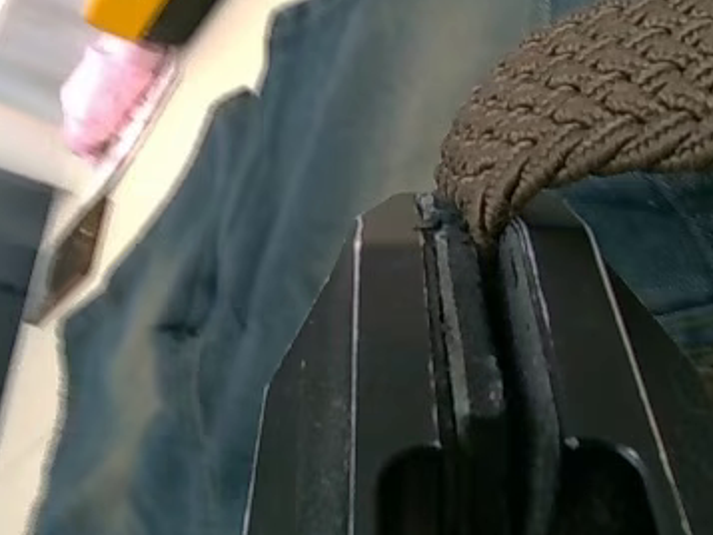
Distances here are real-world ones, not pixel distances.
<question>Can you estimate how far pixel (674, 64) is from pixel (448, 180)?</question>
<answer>25 mm</answer>
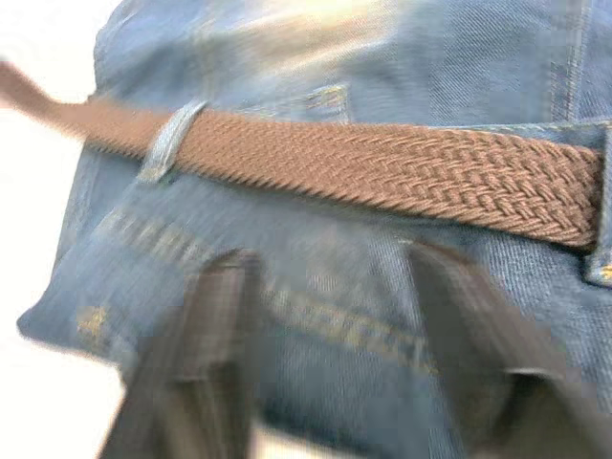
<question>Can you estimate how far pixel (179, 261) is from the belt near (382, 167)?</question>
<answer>75 mm</answer>
